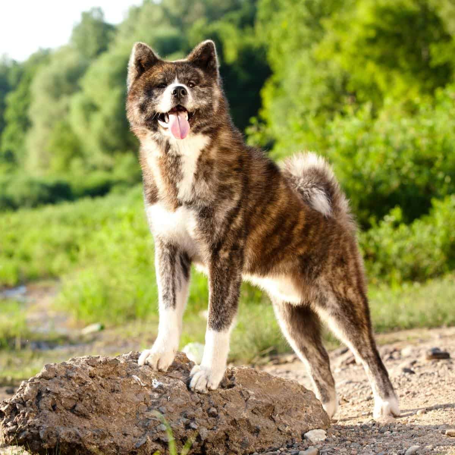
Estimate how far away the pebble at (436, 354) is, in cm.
571.5
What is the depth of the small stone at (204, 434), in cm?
348.2
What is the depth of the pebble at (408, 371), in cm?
550.8
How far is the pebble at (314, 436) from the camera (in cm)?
375.8
